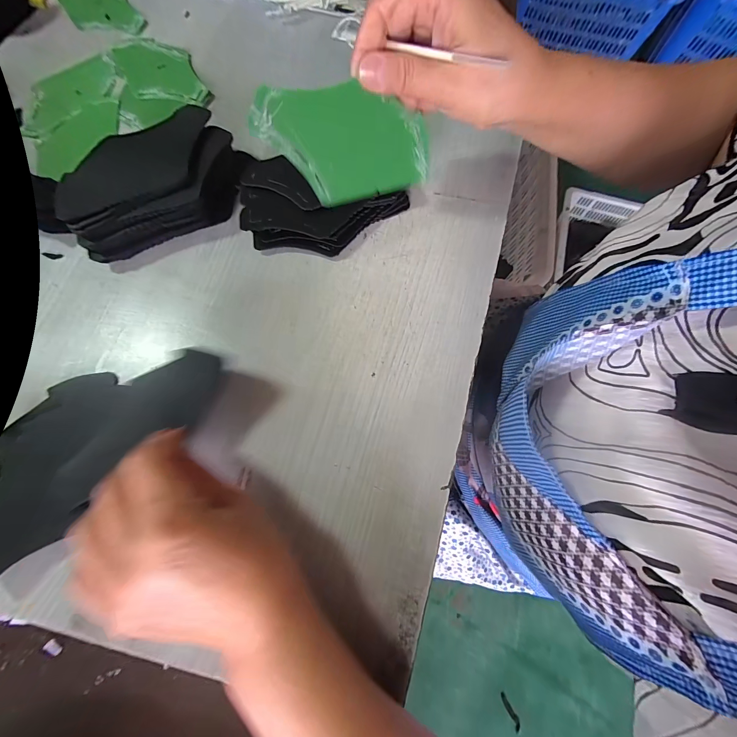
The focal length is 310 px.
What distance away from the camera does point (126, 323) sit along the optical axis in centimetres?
26.5

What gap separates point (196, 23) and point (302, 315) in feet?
1.280

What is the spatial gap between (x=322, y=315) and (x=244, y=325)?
0.066 metres

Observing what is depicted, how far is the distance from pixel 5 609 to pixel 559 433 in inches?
15.23

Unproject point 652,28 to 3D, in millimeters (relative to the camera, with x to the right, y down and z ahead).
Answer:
(1078, -1290, 1189)

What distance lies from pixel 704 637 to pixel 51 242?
502 millimetres

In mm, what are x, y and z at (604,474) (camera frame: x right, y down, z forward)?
(133, 60, 177)

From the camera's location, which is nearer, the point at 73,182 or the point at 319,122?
the point at 319,122

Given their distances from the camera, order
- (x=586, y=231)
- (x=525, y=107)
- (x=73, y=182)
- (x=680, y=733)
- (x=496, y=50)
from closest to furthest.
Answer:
(x=680, y=733)
(x=496, y=50)
(x=525, y=107)
(x=73, y=182)
(x=586, y=231)

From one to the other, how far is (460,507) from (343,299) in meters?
0.280

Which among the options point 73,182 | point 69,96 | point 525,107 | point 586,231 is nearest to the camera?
point 525,107

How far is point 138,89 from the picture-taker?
0.327 metres

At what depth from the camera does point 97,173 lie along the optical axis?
25.7cm

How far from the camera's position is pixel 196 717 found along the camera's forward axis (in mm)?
208

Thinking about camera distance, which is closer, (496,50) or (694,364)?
(694,364)

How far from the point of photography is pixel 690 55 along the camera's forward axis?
1218 millimetres

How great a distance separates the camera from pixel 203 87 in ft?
1.072

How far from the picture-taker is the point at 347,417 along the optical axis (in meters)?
0.253

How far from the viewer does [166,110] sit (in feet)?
1.054

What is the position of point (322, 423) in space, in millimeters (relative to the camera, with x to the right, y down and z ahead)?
(-37, 44, 251)

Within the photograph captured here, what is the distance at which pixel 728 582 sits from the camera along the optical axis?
0.426 feet

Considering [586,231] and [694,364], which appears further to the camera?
[586,231]

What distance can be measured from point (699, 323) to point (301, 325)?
10.06 inches
